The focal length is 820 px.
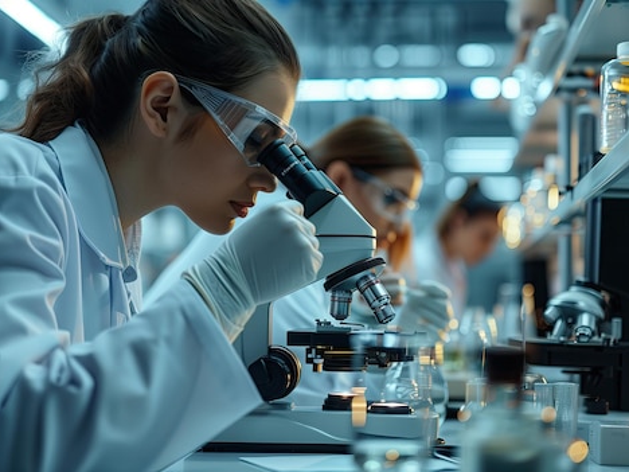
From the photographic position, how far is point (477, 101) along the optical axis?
25.5ft

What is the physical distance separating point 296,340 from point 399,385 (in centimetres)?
30

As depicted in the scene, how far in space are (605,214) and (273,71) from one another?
3.49 ft

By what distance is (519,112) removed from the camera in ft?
14.5

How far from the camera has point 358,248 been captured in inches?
63.6

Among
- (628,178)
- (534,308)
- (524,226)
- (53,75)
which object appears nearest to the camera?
(628,178)

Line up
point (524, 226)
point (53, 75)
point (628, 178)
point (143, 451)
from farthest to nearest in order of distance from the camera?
point (524, 226) → point (53, 75) → point (628, 178) → point (143, 451)

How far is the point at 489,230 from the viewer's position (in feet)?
19.5

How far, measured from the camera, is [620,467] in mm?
1510

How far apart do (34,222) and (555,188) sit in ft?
7.52

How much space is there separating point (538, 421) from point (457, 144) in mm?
9897

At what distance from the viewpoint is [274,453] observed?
1.65 m

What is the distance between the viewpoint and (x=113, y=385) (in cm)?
119

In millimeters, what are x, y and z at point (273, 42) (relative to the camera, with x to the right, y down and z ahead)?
(-84, -398, 1694)

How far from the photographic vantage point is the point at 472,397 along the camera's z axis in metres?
1.79

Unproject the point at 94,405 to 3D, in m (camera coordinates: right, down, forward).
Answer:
(-0.31, 0.24, 1.18)

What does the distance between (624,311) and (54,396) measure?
1.61 metres

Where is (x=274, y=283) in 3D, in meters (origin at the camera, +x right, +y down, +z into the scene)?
(-0.07, 0.08, 1.43)

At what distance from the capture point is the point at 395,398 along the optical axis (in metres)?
1.83

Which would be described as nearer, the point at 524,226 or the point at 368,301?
the point at 368,301

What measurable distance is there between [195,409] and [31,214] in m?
0.41

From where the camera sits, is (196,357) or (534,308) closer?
(196,357)

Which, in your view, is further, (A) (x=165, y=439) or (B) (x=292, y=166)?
(B) (x=292, y=166)
